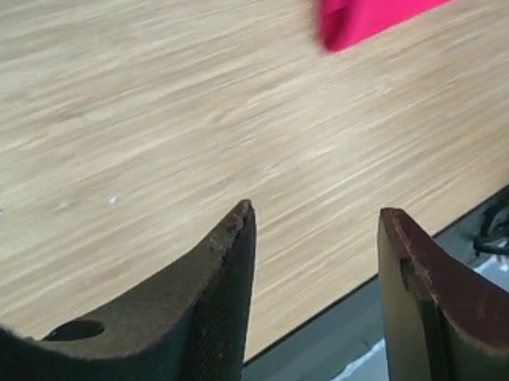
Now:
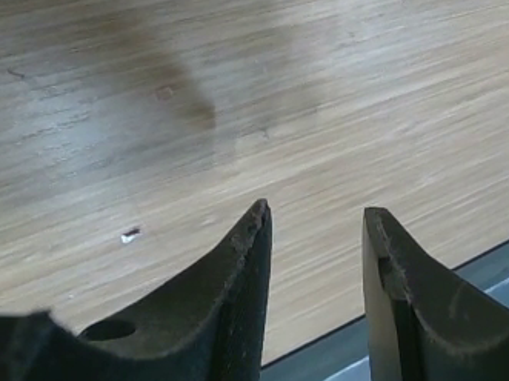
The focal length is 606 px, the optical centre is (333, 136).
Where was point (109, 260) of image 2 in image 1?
out of view
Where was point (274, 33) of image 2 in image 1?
[55, 30]
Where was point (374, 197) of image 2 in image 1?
[222, 187]
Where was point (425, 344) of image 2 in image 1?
on the gripper
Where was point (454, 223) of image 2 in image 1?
[332, 223]
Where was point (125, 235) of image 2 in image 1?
out of view
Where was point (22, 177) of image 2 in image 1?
out of view
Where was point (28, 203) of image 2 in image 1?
out of view
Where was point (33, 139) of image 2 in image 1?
out of view
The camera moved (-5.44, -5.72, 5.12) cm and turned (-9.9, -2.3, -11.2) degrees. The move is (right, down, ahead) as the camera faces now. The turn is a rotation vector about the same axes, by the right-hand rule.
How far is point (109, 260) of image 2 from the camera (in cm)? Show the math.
Same point in image 1: out of view, so can't triangulate
Depth ≈ 16.4 cm
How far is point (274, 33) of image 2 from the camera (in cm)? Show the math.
Same point in image 1: (55, 30)
Lens distortion: small
Without the rotation = (55, 30) rotated by (9.9, 2.3, 11.2) degrees = (107, -132)
Disparity in x = 107 - 274 = -167 px
Pixels from centre = 107 - 333 = -226 px
Depth = (focal length · move right - pixels from centre · move ahead) / disparity = (606 · (-5.44) - (-226) · 5.12) / (-167) = (-3296.64 - (-1157.12)) / (-167) = -2139.52 / (-167) = 12.8 cm
